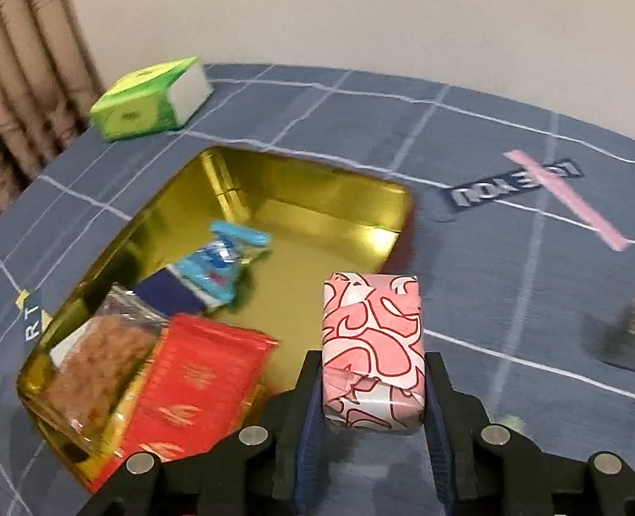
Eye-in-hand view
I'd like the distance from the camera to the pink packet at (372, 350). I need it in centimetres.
Approximately 10.7 cm.
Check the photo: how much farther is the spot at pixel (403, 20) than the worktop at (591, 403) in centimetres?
Approximately 20.0 cm.
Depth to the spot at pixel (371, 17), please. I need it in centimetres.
Approximately 37.7 cm.
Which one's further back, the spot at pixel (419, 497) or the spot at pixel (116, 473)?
The spot at pixel (419, 497).
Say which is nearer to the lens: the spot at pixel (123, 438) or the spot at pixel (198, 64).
The spot at pixel (123, 438).
